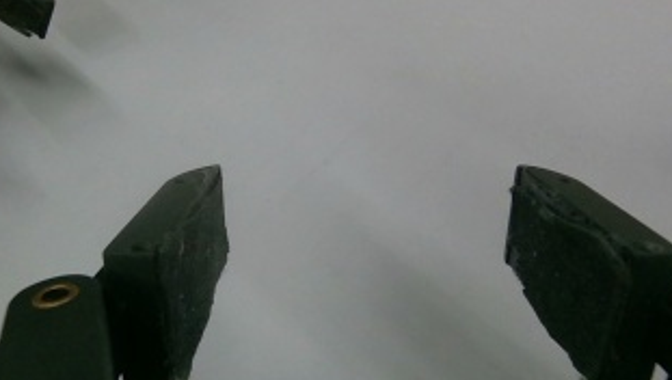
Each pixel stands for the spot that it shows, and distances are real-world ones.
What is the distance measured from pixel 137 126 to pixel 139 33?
0.064 meters

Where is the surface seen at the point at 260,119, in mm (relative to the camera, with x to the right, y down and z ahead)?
(-31, -29, 190)

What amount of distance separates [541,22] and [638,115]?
59 millimetres

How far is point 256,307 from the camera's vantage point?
0.148 meters

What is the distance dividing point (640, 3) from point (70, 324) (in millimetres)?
236

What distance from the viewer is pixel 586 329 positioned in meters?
0.076

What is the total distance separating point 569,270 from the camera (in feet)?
0.263

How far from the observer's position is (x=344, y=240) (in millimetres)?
157

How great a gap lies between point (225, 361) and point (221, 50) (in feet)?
0.460

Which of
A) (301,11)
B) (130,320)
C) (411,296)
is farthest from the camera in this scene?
(301,11)

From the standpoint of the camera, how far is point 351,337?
0.140 meters

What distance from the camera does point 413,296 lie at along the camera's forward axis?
14.4cm

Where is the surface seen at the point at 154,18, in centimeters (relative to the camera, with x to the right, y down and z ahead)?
(-9.4, -8.9, 23.7)

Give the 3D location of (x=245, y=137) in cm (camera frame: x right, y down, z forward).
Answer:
(-3.6, -2.1, 18.6)

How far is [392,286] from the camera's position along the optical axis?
0.480 feet

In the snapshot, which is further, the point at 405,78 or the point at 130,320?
the point at 405,78

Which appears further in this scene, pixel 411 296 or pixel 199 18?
pixel 199 18

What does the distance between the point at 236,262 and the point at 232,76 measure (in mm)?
90

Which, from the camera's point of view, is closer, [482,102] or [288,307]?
[288,307]

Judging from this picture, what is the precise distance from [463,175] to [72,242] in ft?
0.467

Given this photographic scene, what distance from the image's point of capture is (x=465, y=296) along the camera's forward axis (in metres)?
0.142

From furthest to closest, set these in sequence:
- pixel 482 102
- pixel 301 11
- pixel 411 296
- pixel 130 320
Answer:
pixel 301 11, pixel 482 102, pixel 411 296, pixel 130 320

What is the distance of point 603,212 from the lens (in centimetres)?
7.8
